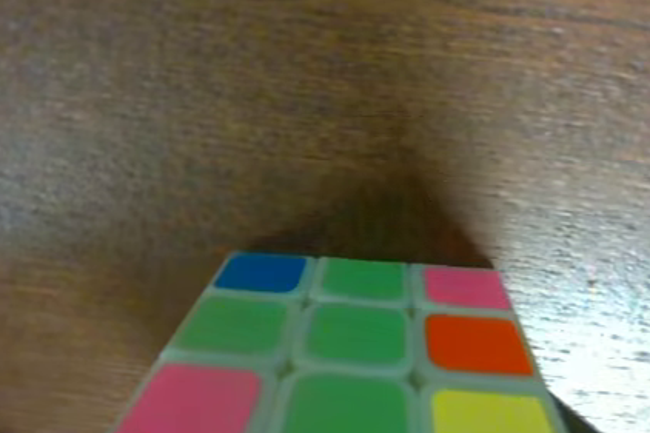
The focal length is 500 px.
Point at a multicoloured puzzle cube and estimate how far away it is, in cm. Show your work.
Pixel: (342, 399)
Edges: (142, 385), (544, 385)
Span in the image = 544 - 142 = 402 px
Real span ≈ 5.8 cm
Distance from the camera = focal length · real span / span in the image = 500 · 5.8 / 402 = 7.2 cm
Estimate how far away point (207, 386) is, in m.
0.068
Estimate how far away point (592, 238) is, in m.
0.099
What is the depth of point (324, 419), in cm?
6.4
